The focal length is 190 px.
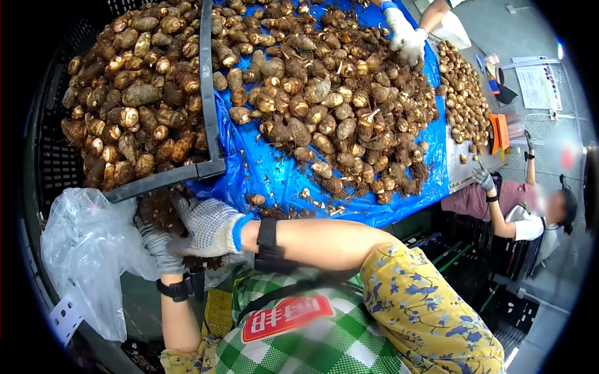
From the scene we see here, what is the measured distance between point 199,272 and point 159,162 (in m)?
0.23

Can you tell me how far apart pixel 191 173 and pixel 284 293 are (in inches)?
9.88

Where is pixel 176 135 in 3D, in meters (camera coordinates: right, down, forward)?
(-0.270, -0.112, 0.316)

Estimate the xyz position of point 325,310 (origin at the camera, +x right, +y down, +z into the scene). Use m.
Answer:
(0.023, 0.143, 0.192)

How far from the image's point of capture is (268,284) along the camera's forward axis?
0.33m

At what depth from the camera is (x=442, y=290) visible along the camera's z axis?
142 mm

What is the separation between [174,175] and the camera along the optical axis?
0.567 ft

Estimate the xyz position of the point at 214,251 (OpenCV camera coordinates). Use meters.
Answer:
(-0.131, 0.087, 0.240)

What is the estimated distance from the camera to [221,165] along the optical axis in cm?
19.7

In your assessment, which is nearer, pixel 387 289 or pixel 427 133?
pixel 387 289

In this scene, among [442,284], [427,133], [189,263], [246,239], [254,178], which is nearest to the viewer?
[442,284]

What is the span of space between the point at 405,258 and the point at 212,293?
4.435 ft

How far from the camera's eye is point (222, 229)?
246 mm

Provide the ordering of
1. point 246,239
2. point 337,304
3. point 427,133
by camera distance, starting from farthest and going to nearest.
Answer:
point 427,133 > point 246,239 > point 337,304

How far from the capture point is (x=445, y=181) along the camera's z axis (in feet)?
1.99

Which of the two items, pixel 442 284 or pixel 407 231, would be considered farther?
pixel 407 231

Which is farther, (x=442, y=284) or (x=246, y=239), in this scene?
(x=246, y=239)

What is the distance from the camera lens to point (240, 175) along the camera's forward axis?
391 mm

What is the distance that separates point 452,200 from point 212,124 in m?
1.27

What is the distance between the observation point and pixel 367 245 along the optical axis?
24.6cm

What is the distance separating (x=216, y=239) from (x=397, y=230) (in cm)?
171.2

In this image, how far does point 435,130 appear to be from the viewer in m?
0.58

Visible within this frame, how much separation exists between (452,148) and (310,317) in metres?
0.83
